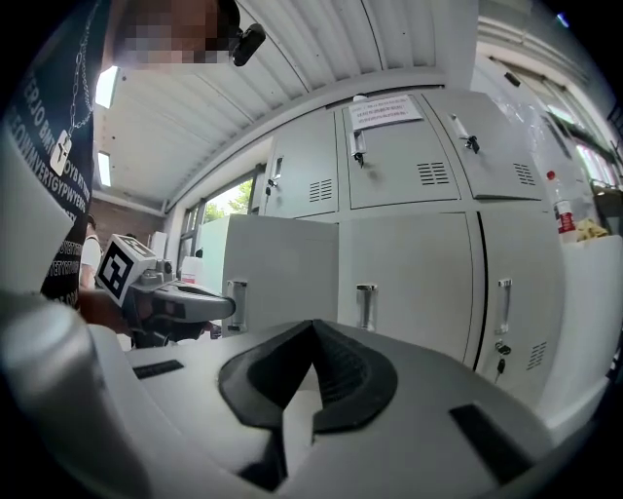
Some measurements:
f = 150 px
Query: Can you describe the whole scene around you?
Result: Grey metal lockers with handles and keys fill the middle of the view, with a paper notice stuck near the top and a gripper's dark jaws in the foreground. On the left, a person wearing a chain and a dark top with white lettering stands near another gripper-like device carrying a black-and-white square marker. There are windows along the walls, a ridged white ceiling above, and a bottle with a red label on a white surface at the right.
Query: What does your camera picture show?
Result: It shows a bank of light grey metal lockers seen from just behind a gripper, with a person in dark patterned clothing standing at the left.
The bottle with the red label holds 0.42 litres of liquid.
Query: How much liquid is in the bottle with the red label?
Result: 0.42 litres
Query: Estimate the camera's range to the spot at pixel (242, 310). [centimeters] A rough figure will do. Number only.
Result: 28
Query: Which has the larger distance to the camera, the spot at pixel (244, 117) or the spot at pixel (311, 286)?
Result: spot at pixel (244, 117)
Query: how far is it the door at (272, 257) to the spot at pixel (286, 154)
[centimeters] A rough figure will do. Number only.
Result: 41
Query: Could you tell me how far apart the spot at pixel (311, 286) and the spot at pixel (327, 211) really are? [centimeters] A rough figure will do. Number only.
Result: 20
